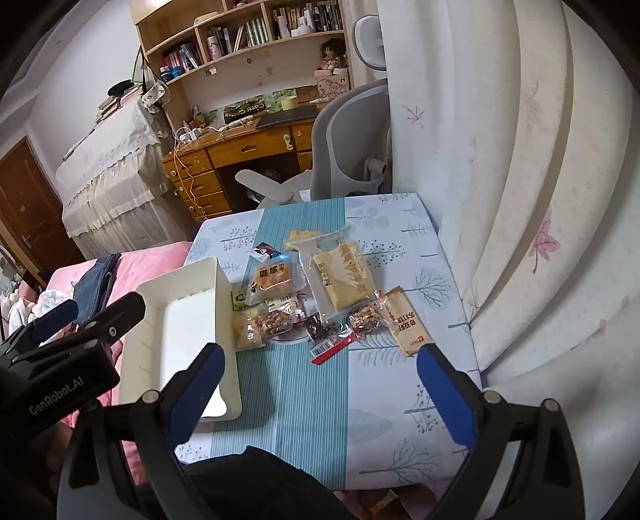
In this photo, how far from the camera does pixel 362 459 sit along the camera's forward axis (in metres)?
0.29

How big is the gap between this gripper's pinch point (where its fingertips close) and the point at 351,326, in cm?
30.3

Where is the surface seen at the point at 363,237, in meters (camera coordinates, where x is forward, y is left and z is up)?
(0.555, -0.098, 0.089)

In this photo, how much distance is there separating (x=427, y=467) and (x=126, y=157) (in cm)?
197.5

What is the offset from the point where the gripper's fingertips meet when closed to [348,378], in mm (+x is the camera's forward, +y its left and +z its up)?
(244, -43, -131)

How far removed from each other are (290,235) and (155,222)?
4.594 ft

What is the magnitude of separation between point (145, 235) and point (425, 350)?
1.99 m

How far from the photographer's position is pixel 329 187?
0.70 metres

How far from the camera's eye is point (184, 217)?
1.51 metres

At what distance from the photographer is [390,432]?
1.012 feet

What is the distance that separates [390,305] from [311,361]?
0.17 meters

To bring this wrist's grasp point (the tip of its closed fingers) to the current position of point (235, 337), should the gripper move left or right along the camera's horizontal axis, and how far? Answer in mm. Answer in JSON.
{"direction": "left", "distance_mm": 159}

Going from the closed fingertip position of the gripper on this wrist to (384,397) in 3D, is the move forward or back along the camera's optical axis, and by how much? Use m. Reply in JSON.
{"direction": "forward", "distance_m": 0.215}

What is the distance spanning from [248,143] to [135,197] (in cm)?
87.9

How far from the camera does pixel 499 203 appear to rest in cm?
24.2

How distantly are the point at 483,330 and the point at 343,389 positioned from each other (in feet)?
0.81

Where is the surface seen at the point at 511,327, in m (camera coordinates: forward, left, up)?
(0.238, -0.243, -0.066)

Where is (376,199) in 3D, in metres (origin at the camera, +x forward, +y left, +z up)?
(0.633, -0.149, 0.206)

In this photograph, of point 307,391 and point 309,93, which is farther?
point 309,93

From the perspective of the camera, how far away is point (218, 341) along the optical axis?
0.36 m

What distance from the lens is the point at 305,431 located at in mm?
328

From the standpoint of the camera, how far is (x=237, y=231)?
64.7 cm

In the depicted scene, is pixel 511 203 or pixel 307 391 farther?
pixel 307 391

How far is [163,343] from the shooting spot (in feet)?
1.51

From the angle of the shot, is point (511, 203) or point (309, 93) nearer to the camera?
point (511, 203)

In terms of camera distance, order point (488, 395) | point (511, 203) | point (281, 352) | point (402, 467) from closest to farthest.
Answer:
point (488, 395), point (511, 203), point (402, 467), point (281, 352)

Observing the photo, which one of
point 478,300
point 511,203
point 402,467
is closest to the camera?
point 511,203
